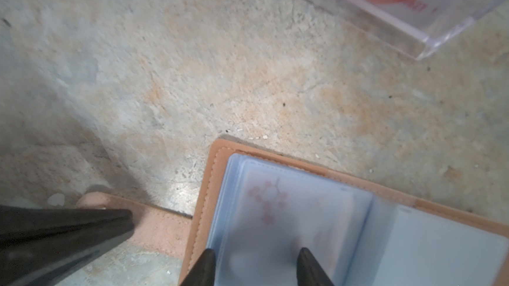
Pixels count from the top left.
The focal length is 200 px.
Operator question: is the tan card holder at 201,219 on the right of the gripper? No
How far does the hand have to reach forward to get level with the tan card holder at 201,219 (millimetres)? 13 mm
